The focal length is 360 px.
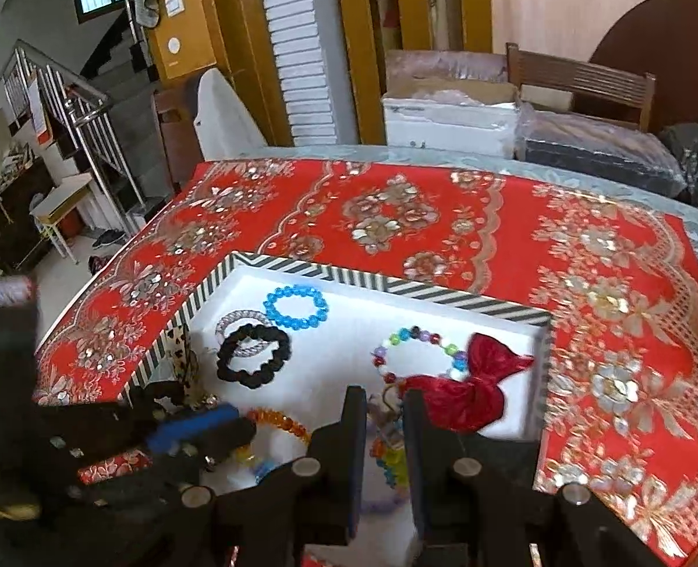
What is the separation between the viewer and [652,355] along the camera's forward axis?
0.24 meters

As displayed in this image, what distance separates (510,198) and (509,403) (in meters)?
0.30

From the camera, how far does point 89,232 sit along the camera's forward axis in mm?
2534

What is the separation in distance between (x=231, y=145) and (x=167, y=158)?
1.339 ft

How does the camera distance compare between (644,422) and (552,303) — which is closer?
(644,422)

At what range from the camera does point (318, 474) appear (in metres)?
0.07

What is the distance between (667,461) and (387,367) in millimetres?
258

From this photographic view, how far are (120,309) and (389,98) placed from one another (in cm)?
58.7

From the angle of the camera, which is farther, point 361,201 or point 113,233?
point 113,233

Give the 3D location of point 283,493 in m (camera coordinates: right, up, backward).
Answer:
(-0.016, -0.047, -0.069)

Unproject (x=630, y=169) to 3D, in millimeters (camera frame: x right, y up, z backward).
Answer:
(483, 211, -455)

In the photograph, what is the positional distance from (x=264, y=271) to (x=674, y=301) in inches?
18.36

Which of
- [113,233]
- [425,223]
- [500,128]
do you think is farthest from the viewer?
[113,233]

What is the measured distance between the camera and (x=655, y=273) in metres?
0.31

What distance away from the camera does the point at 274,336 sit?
315 mm

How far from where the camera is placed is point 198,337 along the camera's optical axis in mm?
342

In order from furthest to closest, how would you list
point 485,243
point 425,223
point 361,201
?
point 361,201 → point 425,223 → point 485,243

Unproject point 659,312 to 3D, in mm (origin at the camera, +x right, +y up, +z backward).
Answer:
(326, -24, -269)

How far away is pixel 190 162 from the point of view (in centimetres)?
123.8

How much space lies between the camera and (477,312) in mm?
292

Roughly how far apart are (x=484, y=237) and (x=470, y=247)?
0.091 ft

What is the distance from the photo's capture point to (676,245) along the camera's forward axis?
32.9 cm
